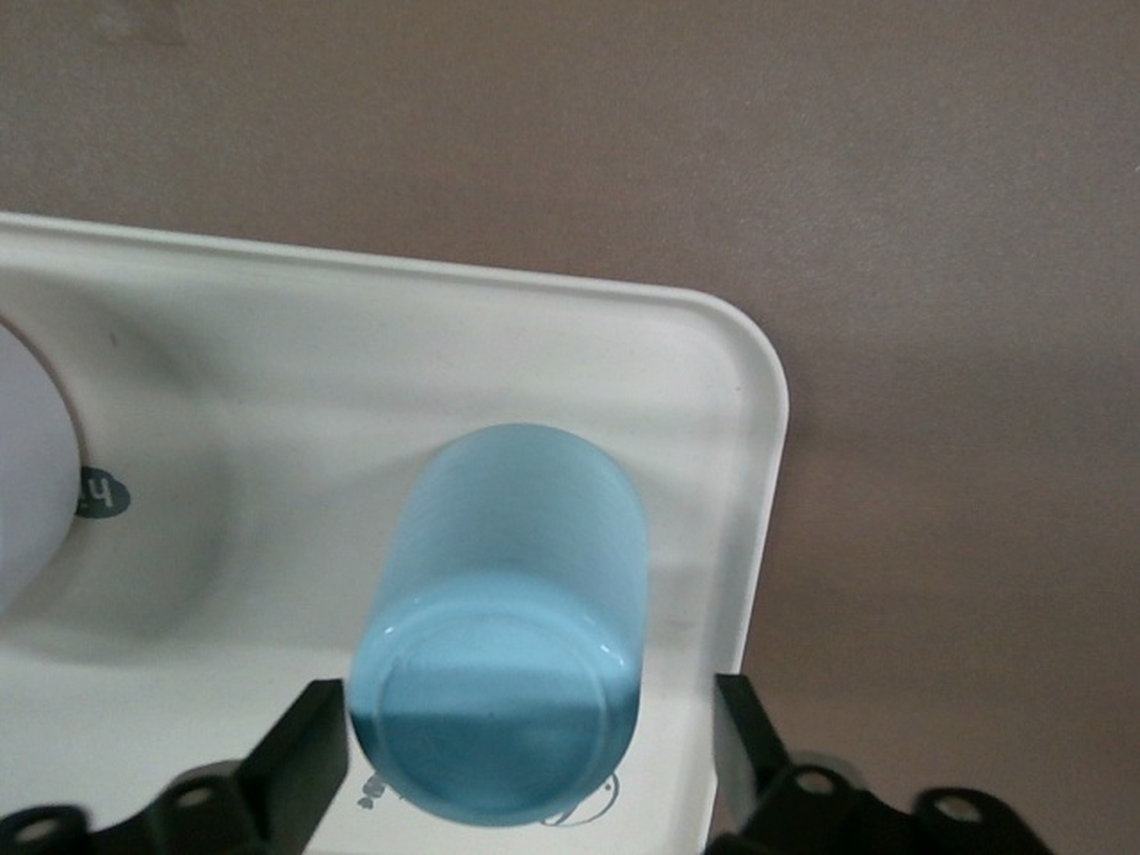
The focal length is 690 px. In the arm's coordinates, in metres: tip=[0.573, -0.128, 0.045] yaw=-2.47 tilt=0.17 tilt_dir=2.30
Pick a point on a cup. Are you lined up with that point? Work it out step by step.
Cup: at (508, 608)
Spot straight below the gripper: (532, 696)
Offset right in the image: about -0.001 m
Offset up in the image: about 0.039 m
Image right, in the arm's axes = (cos(yaw), sin(yaw)) = (cos(-2.47), sin(-2.47)) = (-0.783, -0.622)
Image up, in the arm's axes = (-sin(yaw), cos(yaw)) = (0.622, -0.783)
Move = offset right * image right + offset up * image up = -0.001 * (-0.783, -0.622) + 0.039 * (0.622, -0.783) = (0.025, -0.030) m
Target = tip + move = (0.573, -0.128) + (0.025, -0.030) = (0.598, -0.158) m
Distance to move = sqrt(0.025^2 + (-0.030)^2) = 0.039 m
Lined up (within 0.02 m)? 0.039 >= 0.02, so no
